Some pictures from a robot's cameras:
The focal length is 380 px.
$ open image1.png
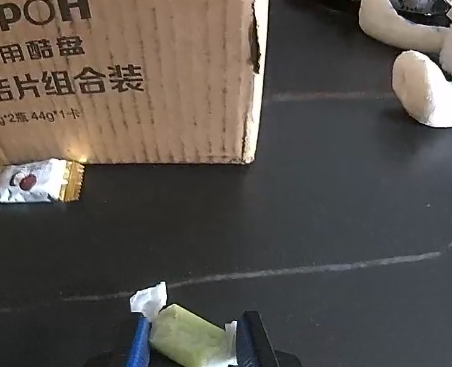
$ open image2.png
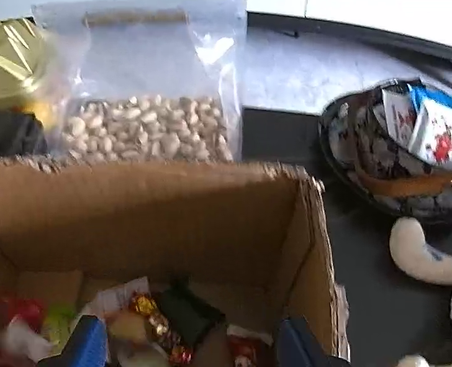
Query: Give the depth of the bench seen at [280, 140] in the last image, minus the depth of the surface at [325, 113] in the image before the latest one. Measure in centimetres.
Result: 20.7
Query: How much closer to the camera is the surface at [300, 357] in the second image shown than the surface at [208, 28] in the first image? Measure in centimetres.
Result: 3.8
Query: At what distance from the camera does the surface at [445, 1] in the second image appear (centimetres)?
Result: 102.3
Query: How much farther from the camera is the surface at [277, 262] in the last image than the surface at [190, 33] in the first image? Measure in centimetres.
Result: 12.5
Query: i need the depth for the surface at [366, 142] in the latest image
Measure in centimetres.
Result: 37.3
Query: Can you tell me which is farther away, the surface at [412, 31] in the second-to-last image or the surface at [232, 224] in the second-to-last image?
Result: surface at [412, 31] in the second-to-last image
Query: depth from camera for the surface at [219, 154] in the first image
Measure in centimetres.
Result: 18.0
